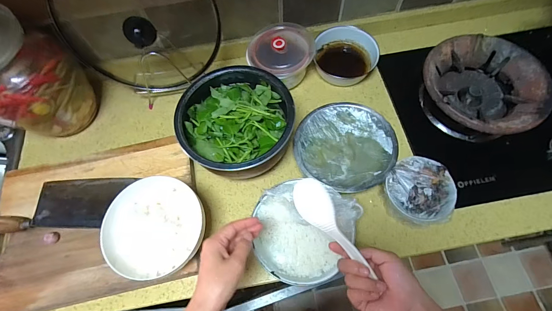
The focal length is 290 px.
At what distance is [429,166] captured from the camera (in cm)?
54.8

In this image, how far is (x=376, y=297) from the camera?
37.9 cm

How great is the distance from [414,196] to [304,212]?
0.786 feet

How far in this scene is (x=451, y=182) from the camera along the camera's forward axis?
54.1 cm

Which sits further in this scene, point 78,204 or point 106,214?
point 78,204

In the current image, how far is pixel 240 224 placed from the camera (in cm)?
42.3

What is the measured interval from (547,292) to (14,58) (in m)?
2.049

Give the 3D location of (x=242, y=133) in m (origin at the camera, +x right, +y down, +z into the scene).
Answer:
(-0.067, -0.044, 0.570)

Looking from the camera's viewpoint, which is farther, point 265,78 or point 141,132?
point 141,132

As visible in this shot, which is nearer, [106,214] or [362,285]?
[362,285]

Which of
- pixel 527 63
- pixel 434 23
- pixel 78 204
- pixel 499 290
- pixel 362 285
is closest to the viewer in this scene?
pixel 362 285

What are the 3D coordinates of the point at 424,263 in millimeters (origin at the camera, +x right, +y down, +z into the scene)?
(718, 524, 1381)

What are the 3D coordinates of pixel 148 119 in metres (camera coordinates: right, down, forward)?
(-0.315, -0.088, 0.704)

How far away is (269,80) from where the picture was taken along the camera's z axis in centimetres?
58.0

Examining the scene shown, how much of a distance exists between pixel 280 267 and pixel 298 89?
42.4cm

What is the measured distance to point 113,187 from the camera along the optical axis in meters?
0.594

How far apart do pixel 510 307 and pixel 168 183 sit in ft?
5.034

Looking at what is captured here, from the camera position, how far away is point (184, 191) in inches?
21.74

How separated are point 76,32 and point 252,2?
15.31 inches

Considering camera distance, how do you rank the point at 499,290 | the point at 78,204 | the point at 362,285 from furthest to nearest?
the point at 499,290 > the point at 78,204 > the point at 362,285

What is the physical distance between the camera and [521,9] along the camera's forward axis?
32.61 inches

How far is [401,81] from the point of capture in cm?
79.4

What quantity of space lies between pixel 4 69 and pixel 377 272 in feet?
2.325
